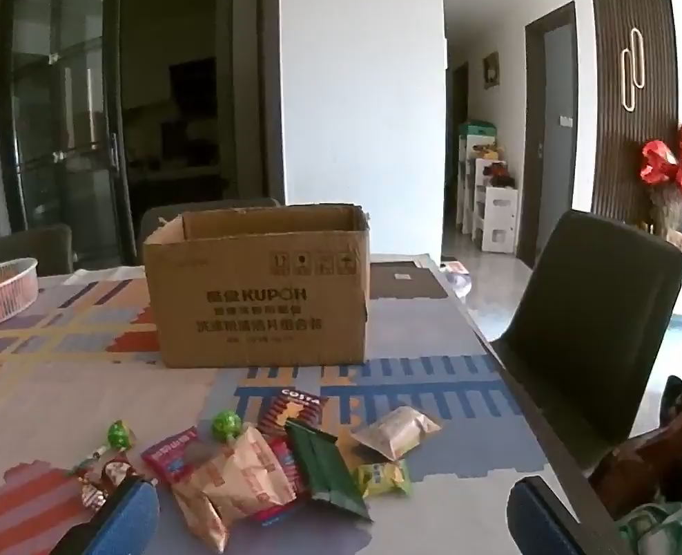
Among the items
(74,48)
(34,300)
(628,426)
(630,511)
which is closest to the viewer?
(630,511)

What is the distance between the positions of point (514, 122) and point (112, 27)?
321.2 centimetres

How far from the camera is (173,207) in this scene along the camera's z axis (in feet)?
3.262

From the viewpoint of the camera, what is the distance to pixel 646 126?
201.1cm

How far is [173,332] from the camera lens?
42.9 cm

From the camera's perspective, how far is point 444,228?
14.591 ft

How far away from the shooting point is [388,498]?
27.1 cm

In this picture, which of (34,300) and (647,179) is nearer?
(34,300)

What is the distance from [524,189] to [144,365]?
3.544m

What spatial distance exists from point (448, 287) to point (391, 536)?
0.493 metres

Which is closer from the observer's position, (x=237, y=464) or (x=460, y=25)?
(x=237, y=464)

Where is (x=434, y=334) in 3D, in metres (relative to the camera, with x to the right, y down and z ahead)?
(0.117, 0.069, 0.518)

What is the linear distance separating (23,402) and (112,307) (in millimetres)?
282

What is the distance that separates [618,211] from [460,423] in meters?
2.535

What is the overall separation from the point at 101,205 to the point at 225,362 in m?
1.642

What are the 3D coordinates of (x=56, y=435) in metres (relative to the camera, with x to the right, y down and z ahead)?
(-0.279, 0.141, 0.326)

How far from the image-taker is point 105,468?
270 mm

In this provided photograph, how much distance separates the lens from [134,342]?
0.514 m

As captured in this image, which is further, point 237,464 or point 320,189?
point 320,189

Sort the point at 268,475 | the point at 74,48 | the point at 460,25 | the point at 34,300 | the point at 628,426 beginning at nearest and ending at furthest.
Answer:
the point at 268,475, the point at 628,426, the point at 34,300, the point at 74,48, the point at 460,25

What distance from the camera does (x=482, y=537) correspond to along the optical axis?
232 millimetres

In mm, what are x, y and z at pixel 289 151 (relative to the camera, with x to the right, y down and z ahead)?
(-184, -466, 1515)

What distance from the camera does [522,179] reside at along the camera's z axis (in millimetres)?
3374
